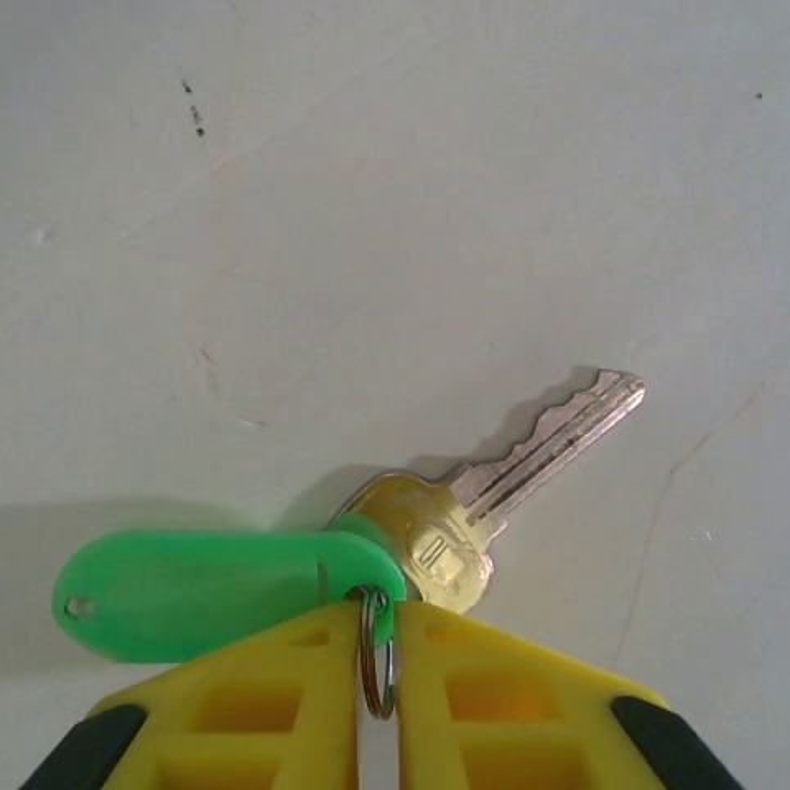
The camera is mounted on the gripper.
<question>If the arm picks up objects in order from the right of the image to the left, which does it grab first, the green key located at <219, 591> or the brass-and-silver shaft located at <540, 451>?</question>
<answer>the brass-and-silver shaft</answer>
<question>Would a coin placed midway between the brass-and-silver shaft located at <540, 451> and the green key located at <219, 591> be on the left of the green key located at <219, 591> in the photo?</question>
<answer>no</answer>
